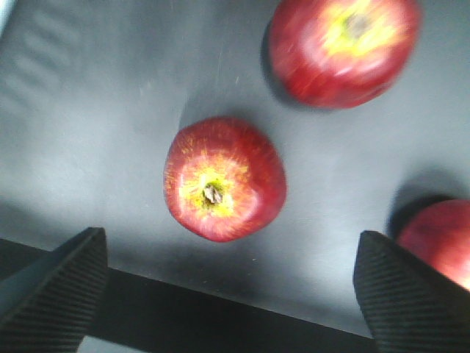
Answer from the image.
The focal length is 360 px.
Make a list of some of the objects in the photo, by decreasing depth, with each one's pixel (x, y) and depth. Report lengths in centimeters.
- red apple: [439, 235]; 21.0 cm
- red apple: [225, 181]; 17.9 cm
- red apple: [328, 54]; 16.7 cm

